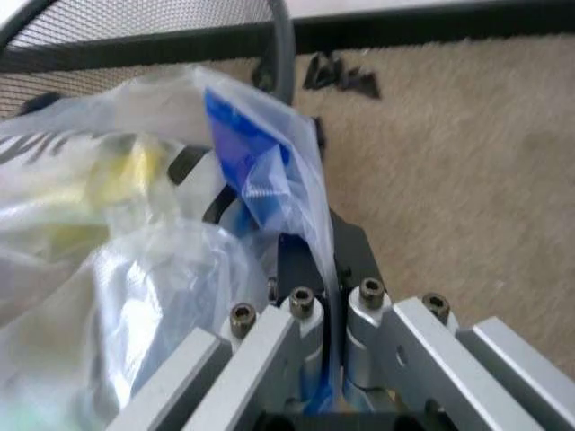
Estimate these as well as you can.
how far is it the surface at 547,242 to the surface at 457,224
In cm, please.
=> ~9.4 cm.
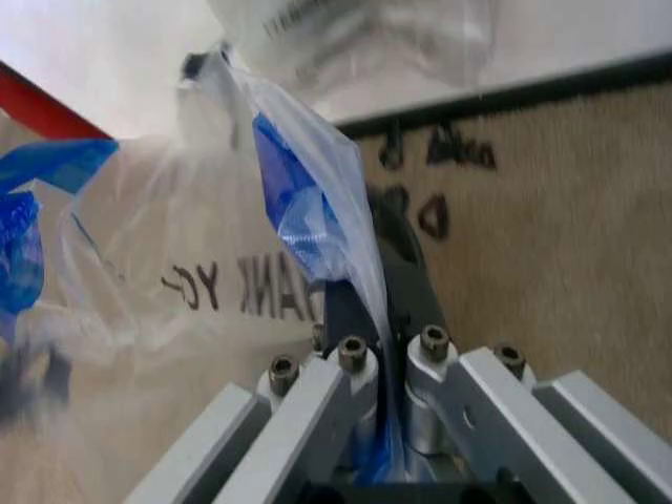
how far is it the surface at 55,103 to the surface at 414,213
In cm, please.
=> ~88.4 cm.
